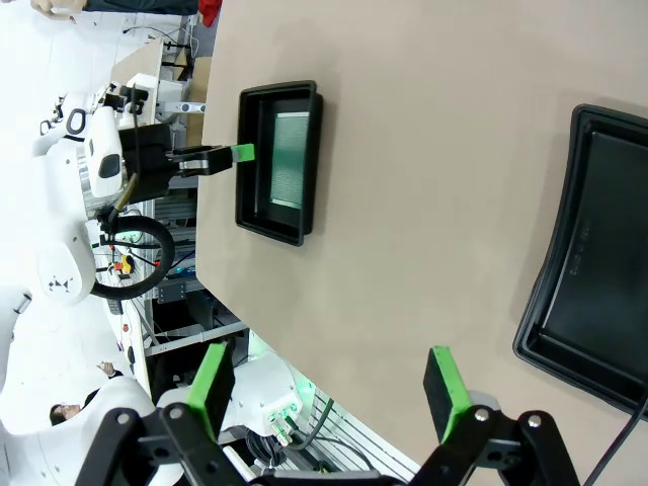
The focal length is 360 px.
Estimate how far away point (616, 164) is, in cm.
19.3
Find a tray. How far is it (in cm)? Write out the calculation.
Location: (279, 115)
Edge pixels: (269, 237), (283, 83)
Span in pixels = √((283 - 269)² + (237 - 83)²) = 155 px
Real span ≈ 19.6 cm
Depth = focal length · real span / span in pixels = 360 · 19.6 / 155 = 45.5 cm
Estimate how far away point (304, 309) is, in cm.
47.1
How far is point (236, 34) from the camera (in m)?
0.515
